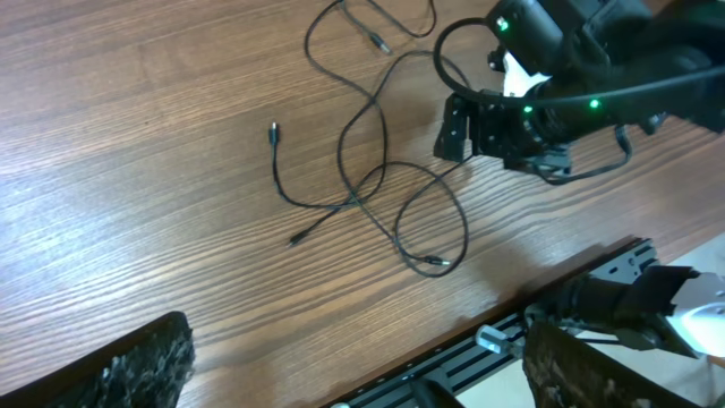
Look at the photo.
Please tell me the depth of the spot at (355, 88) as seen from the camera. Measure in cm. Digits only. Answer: 45.5
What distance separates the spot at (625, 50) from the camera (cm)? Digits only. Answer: 22.6
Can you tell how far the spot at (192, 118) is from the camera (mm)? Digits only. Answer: 408
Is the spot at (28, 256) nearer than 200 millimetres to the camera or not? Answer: No
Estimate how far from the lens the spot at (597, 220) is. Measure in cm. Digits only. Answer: 53.7
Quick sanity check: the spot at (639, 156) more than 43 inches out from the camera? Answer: No
